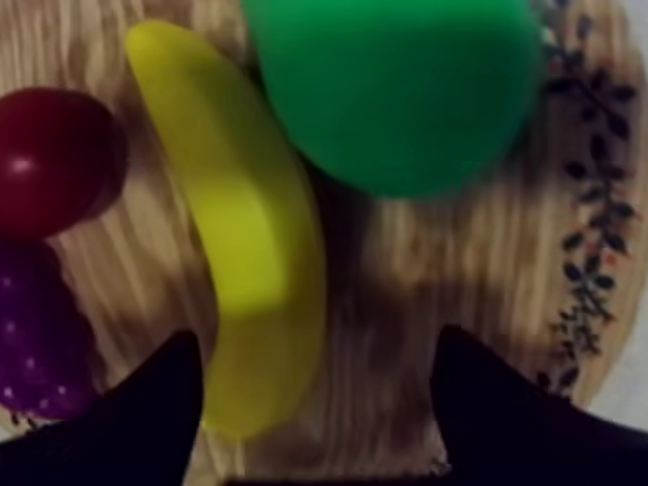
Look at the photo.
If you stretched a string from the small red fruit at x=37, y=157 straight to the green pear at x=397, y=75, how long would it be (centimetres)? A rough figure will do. I'd say 10 cm.
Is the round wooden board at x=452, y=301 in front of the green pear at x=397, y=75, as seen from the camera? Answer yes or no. No.
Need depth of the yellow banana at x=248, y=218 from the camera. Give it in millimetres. 138 mm or so.
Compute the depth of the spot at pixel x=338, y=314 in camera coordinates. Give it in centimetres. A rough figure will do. About 19 cm.
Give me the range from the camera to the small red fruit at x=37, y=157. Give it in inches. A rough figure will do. About 5 in.
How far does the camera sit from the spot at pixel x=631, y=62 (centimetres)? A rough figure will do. It's roughly 14 cm from the lens.
